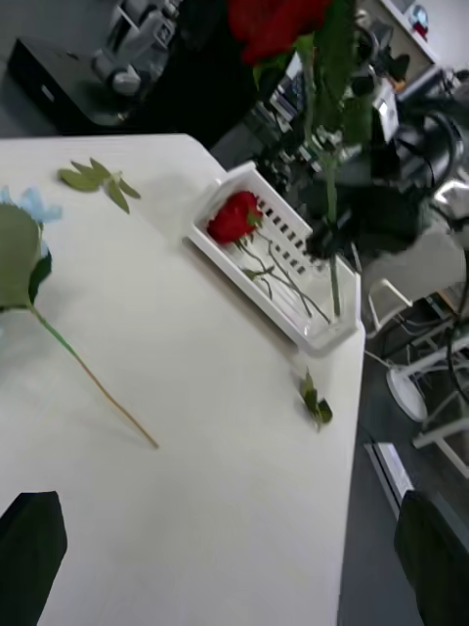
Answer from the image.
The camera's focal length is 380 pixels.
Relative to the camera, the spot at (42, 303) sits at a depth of 42.2 cm.
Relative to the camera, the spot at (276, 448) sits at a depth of 53.9 cm.
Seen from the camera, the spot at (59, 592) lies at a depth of 28.5 cm.
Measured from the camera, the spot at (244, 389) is 56.8 cm away.
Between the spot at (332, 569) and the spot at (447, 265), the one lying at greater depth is the spot at (447, 265).
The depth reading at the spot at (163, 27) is 196.0 cm.
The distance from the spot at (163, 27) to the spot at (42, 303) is 213.0 cm.
